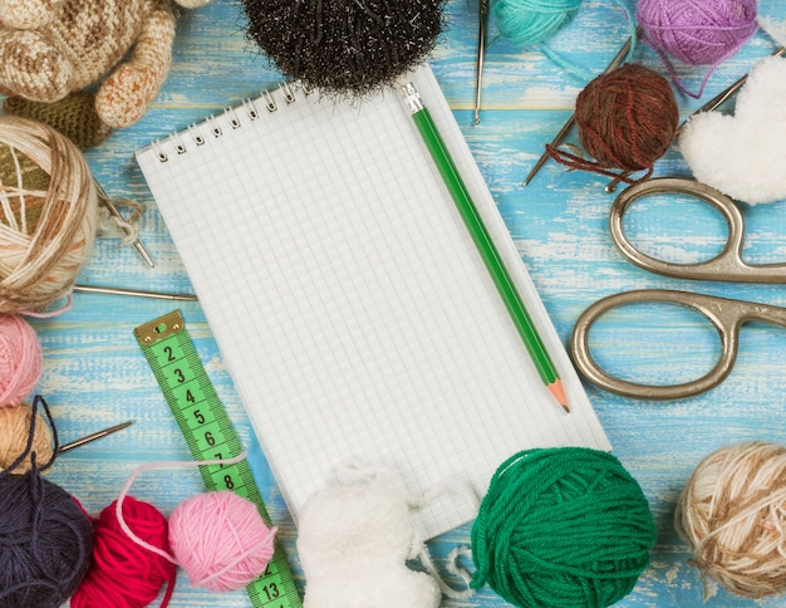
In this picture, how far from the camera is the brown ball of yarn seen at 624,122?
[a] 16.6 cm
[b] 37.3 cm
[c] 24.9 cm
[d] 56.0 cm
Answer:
[d]
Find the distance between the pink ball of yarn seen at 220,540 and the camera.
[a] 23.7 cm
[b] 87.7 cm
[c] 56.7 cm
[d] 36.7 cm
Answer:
[c]
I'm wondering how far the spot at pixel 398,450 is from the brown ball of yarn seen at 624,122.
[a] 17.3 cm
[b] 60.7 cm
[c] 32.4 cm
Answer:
[a]
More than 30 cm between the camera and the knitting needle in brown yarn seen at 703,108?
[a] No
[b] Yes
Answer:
[b]
